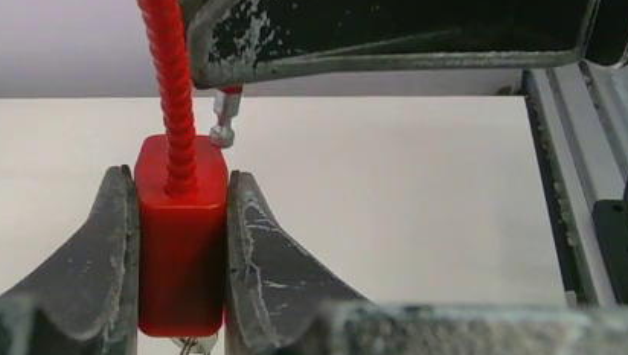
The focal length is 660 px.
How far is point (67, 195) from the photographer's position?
57.6 cm

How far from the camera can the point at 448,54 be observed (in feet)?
0.435

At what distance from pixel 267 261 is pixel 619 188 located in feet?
1.618

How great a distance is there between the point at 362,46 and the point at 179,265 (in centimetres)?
5.4

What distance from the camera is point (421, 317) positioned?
0.122 feet

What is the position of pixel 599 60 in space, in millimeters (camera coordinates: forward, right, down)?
(136, 54, -23)

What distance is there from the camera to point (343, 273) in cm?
49.2

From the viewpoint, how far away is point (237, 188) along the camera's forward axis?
0.128m

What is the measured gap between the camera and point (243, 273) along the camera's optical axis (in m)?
0.090

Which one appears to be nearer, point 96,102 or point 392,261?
point 392,261

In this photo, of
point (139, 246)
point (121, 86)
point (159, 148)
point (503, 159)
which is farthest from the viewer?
point (121, 86)

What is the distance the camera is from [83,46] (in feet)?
2.337

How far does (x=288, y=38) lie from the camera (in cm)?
12.0

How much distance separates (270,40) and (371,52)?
0.021m

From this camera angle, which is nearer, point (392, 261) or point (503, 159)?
point (392, 261)

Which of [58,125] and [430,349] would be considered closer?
[430,349]

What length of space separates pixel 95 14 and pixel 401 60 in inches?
24.92

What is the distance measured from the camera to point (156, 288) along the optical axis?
0.380 feet

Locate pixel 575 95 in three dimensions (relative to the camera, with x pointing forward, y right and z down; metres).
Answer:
(0.627, 0.229, -0.076)

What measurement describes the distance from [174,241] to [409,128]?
0.520 m

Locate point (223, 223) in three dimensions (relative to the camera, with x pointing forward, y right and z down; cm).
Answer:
(11.8, -1.6, 0.8)

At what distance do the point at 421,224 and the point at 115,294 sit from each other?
0.460 m

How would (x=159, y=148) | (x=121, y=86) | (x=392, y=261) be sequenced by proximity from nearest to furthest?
(x=159, y=148) < (x=392, y=261) < (x=121, y=86)
